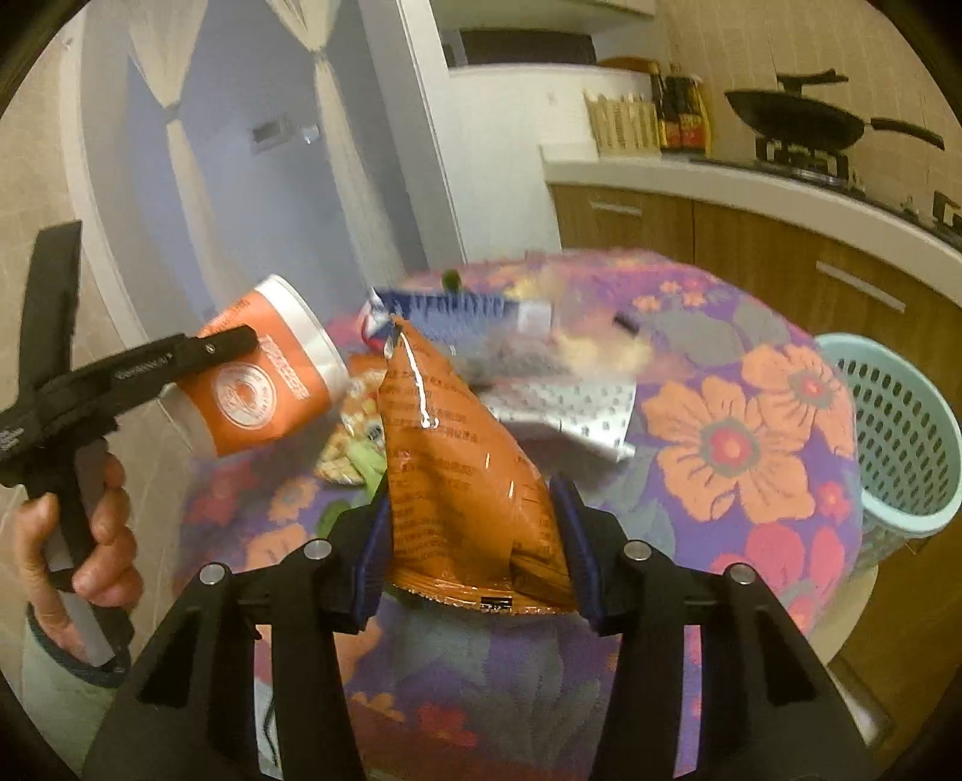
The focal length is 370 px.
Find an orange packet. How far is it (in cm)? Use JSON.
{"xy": [475, 530], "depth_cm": 9.7}
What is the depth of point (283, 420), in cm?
21.1
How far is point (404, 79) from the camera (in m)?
0.58
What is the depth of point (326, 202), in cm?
165.0
